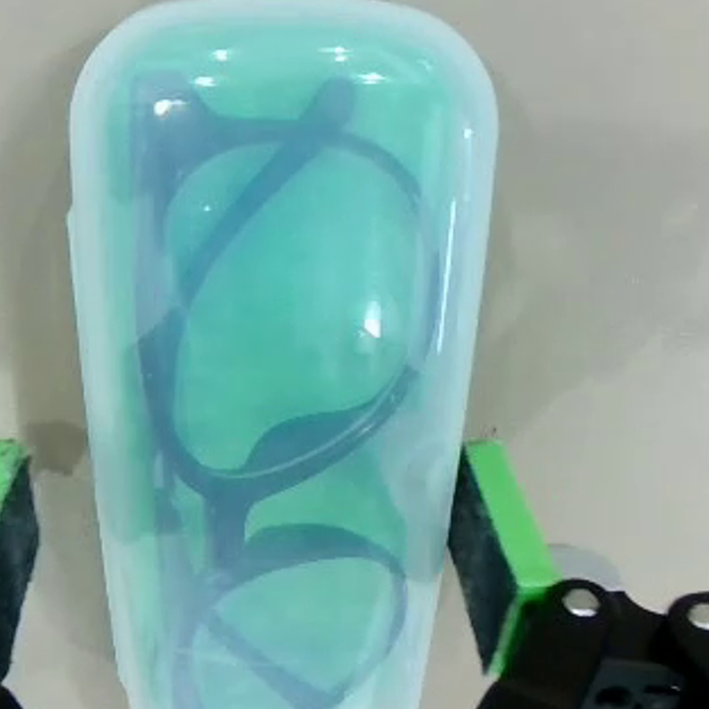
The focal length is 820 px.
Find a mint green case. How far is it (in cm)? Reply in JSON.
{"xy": [279, 386], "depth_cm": 12.9}
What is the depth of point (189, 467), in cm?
13.2
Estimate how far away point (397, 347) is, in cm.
13.0
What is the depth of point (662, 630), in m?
0.10
